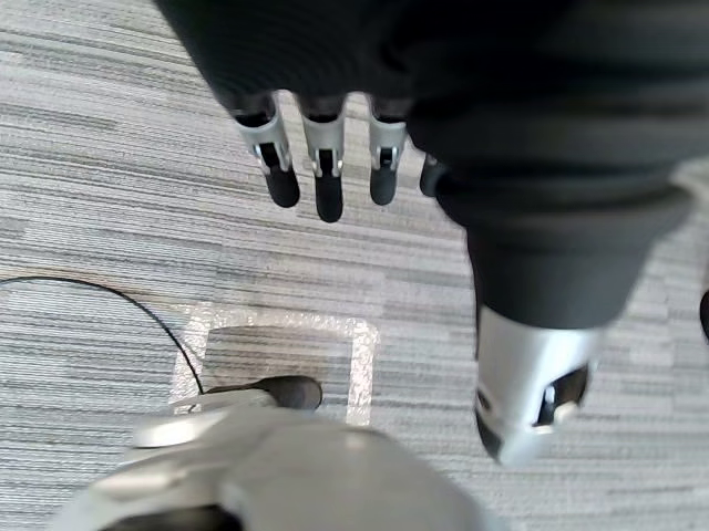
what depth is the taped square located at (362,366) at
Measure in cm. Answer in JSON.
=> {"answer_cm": 58.6}
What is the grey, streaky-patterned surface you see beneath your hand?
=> Carpeted floor
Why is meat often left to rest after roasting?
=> Resting lets the juices settle back through the meat, so less is lost when it's cut.
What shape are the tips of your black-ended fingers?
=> Rounded
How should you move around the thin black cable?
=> Carefully, without snagging or pulling it
